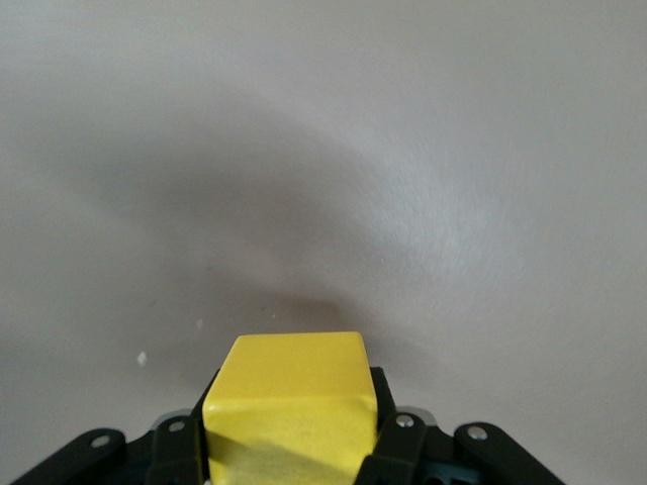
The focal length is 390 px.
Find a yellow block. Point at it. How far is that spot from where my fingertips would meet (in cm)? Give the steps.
Where the fingertips would meet: pixel (300, 386), depth ≈ 16.4 cm
Yellow block: pixel (290, 406), depth ≈ 11.0 cm
Ahead = object depth - fingertip depth = 11.0 - 16.4 = -5.4 cm
Right of the fingertips ≈ 0.1 cm
Down from the fingertips ≈ -1.4 cm
Distance = √(ahead² + right² + down²) = √((-5.4)² + 0.1² + (-1.4)²) = 5.6 cm
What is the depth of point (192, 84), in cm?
17.2
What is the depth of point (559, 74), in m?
0.17
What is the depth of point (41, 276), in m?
0.18
